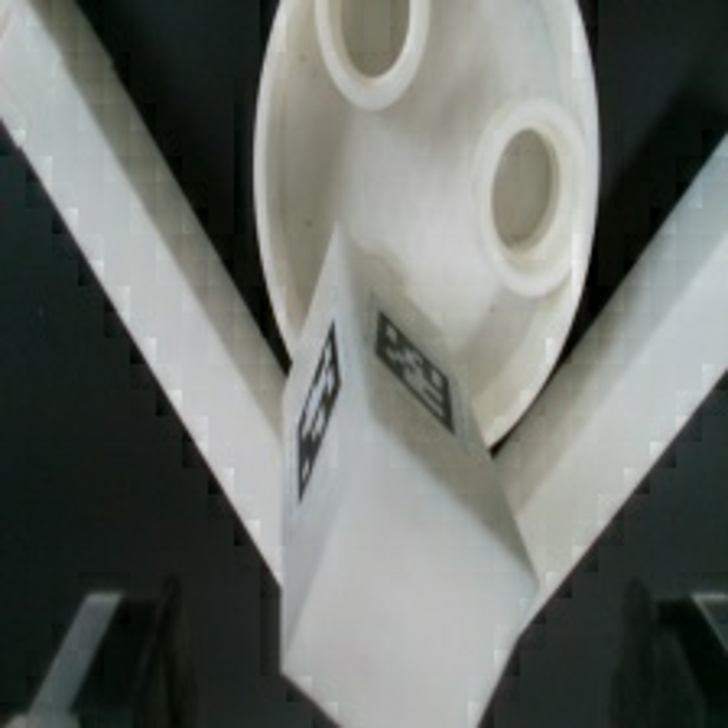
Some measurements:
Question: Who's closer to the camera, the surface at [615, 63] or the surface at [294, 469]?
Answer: the surface at [294, 469]

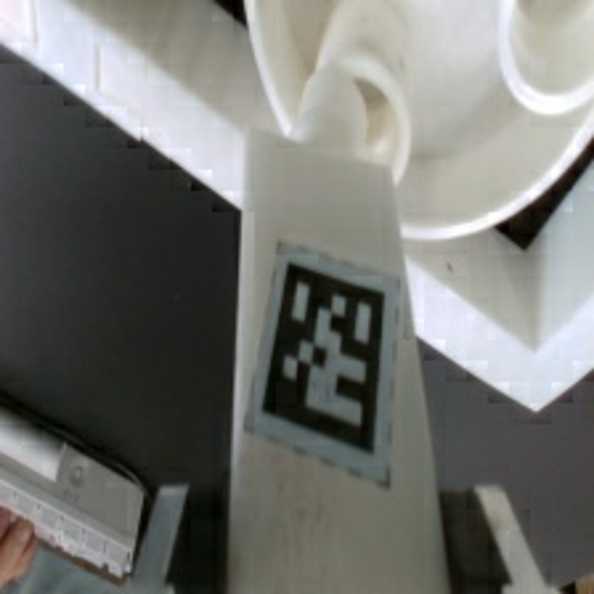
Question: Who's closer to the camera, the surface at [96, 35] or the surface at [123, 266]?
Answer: the surface at [96, 35]

